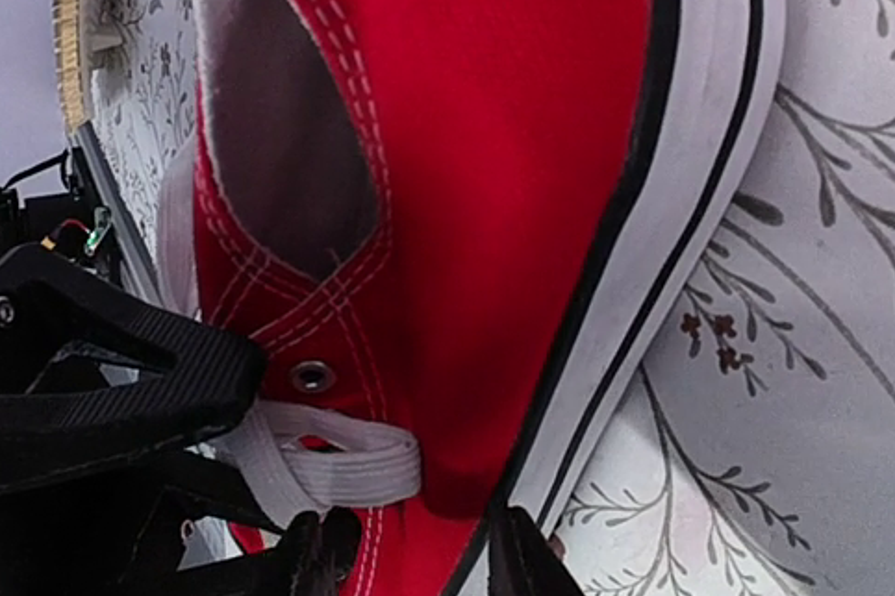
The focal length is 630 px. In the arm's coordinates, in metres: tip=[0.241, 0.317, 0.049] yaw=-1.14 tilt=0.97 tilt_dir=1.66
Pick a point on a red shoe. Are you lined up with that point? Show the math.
Red shoe: pixel (491, 2)
Spot straight below the gripper: (459, 511)
Gap right in the picture ≈ 0.019 m
Gap up in the picture ≈ 0.078 m
Picture right, in the arm's axes = (cos(yaw), sin(yaw)) = (cos(-1.14), sin(-1.14)) = (0.418, -0.909)
Picture up, in the arm's axes = (-sin(yaw), cos(yaw)) = (0.909, 0.418)
Move = gap right × picture right + gap up × picture up = 0.019 × (0.418, -0.909) + 0.078 × (0.909, 0.418) = (0.079, 0.015) m
Target = tip + move = (0.241, 0.317) + (0.079, 0.015) = (0.320, 0.332) m
Distance to move = √(0.079² + 0.015²) = 0.080 m
Lined up (within 0.02 m)? 0.080 ≥ 0.02, so no
